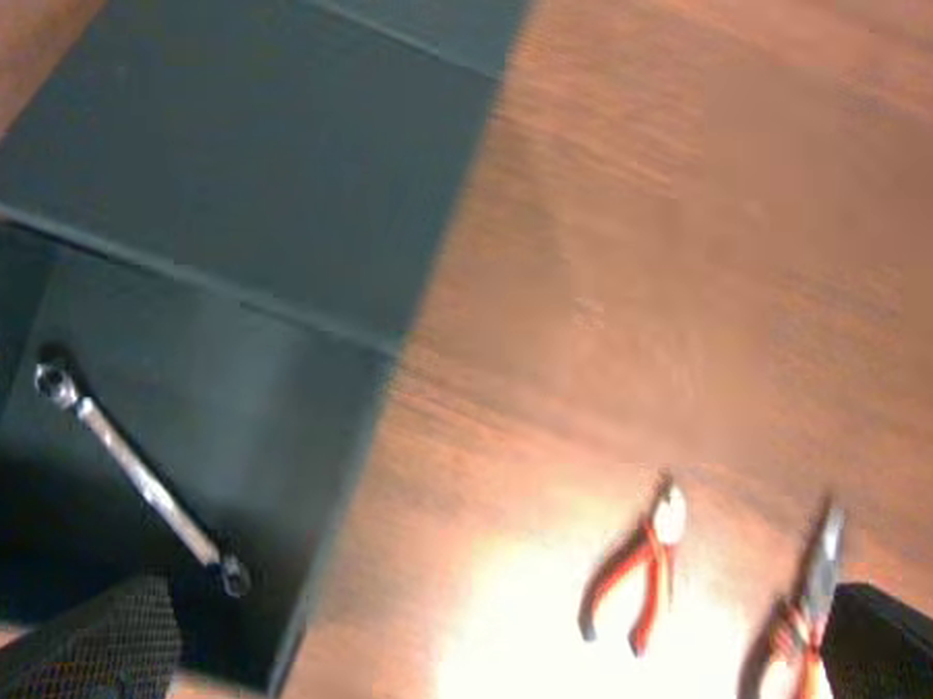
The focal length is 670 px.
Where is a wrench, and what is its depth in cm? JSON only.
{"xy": [61, 389], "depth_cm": 36.9}
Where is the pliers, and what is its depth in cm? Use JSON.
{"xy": [650, 546], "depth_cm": 42.3}
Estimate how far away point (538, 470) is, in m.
0.411
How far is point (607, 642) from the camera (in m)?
0.425
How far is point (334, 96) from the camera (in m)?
0.357
